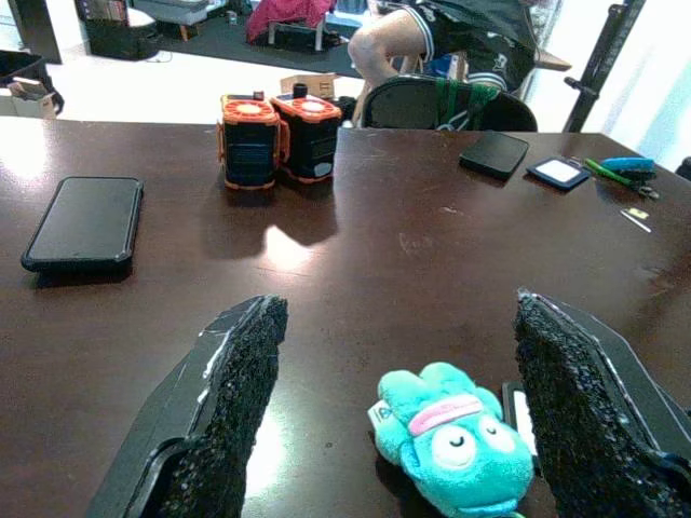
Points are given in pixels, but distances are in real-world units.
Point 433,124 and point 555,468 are 1031 mm apart.
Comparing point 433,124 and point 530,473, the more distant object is point 433,124.
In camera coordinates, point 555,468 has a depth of 85 mm.
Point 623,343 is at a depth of 81 mm.
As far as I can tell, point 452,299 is 396 mm from the camera.
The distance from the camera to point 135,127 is 603 mm.
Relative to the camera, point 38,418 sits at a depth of 250 mm.
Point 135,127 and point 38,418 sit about 459 mm from each other.
